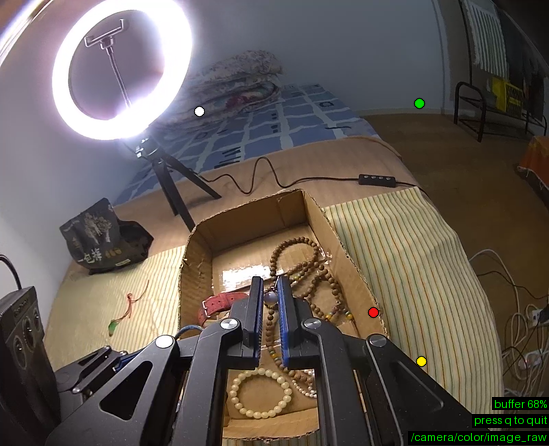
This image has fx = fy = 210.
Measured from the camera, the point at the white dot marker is 92.8 centimetres away.
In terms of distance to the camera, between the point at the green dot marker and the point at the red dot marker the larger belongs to the point at the green dot marker.
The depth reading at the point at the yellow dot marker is 14.0 centimetres.
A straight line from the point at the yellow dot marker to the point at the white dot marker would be 120.0 centimetres long.
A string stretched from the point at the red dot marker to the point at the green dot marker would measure 187.7 centimetres.
